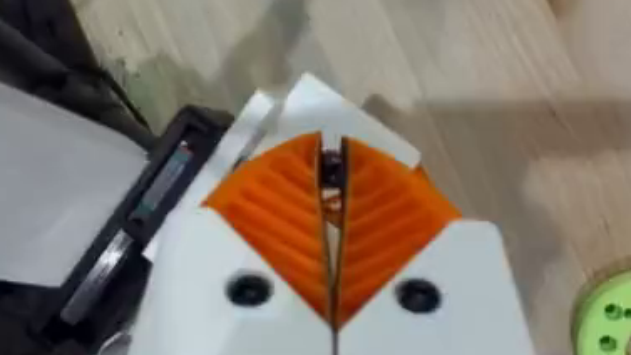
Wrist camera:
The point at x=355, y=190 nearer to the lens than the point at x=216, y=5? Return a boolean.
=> true
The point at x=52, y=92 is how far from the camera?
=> 9.2 inches
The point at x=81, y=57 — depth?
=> 16.6 inches
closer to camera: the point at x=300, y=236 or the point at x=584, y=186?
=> the point at x=300, y=236
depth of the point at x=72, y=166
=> 7.5 inches
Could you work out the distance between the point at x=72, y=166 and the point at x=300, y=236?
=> 3.7 inches
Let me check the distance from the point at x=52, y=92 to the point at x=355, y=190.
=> 5.6 inches
